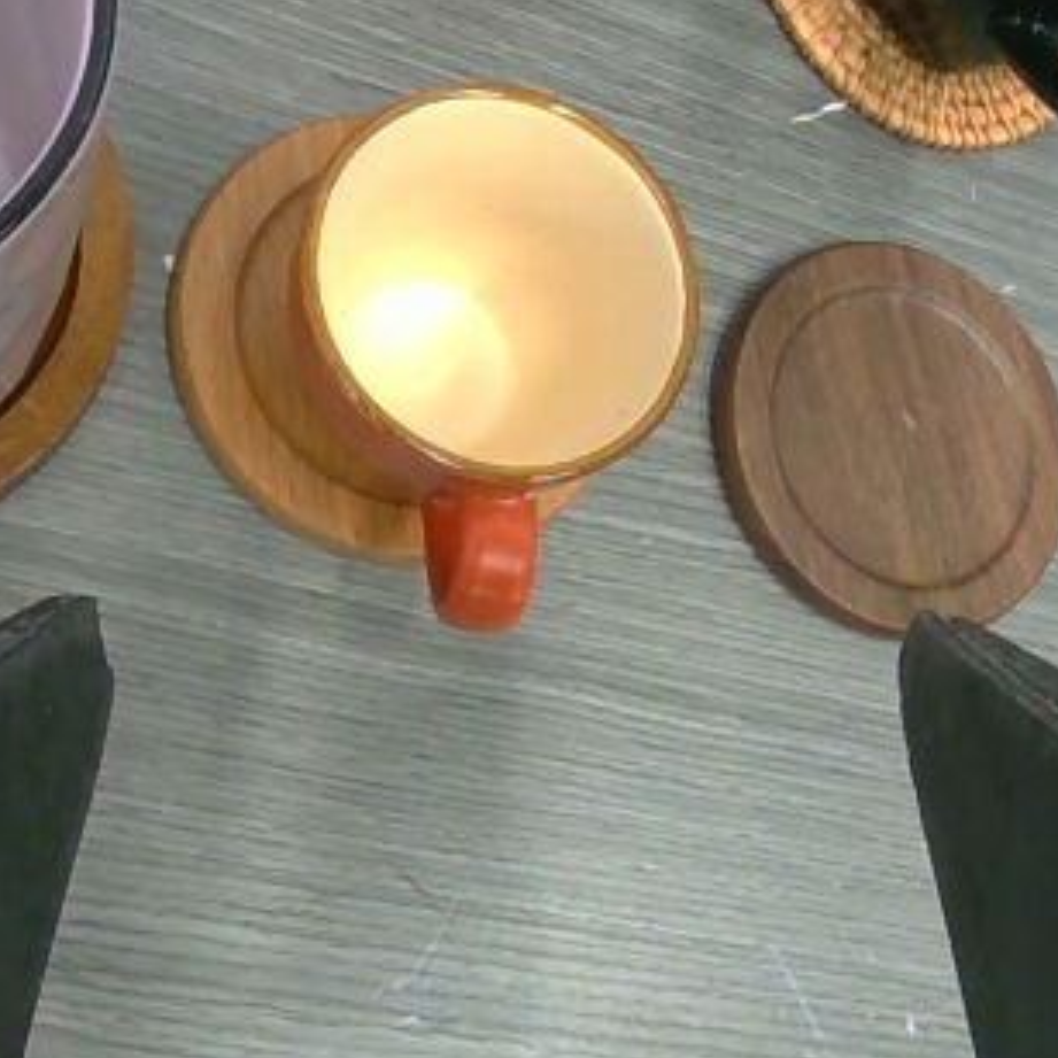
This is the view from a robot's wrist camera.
in this photo, which way does the light wooden coaster at (232, 353) have to slide to end up at the tiny orange cup at (494, 260): right or left? Answer: Right
Is the tiny orange cup at (494, 260) more than 100 mm in width? (Y/N) Answer: N
